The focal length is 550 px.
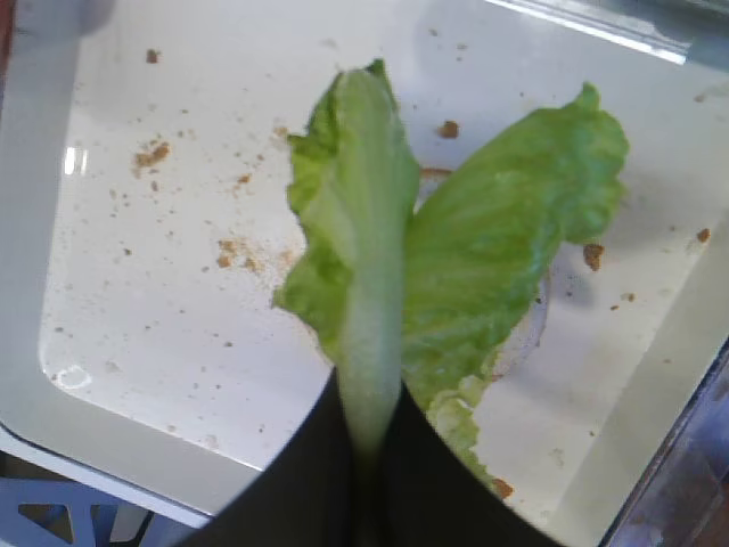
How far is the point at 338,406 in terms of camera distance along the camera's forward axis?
0.315 ft

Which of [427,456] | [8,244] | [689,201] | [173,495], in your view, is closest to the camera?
[427,456]

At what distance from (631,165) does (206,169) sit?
150mm

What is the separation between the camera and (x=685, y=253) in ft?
0.62

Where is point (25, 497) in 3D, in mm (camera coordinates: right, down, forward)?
(-249, 176, 407)

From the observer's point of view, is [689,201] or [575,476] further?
[575,476]

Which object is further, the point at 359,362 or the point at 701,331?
the point at 701,331

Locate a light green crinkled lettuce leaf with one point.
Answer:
(455,245)

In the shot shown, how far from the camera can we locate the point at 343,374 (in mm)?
94

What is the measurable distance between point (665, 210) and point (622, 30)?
60 mm

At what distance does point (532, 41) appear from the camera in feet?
0.59

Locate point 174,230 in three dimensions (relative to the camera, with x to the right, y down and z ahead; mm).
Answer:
(-76, -10, 220)

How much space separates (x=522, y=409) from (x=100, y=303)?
0.585 feet

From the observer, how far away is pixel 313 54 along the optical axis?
192 millimetres

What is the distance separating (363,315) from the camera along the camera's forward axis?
3.62 inches

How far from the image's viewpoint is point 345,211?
0.09 m

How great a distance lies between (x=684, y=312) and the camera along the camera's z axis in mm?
192

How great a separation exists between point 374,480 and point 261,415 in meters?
0.16
